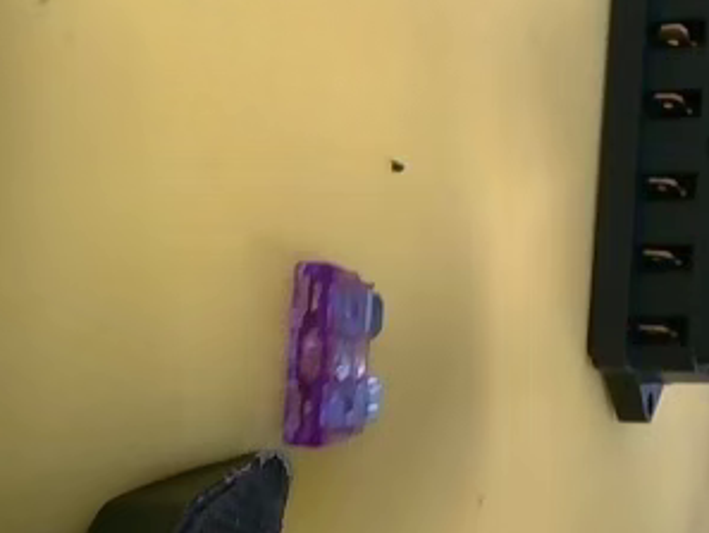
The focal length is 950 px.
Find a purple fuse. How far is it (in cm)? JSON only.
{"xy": [335, 357], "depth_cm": 10.2}
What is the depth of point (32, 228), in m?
0.07
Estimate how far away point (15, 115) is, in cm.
6.9
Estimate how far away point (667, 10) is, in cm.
20.0
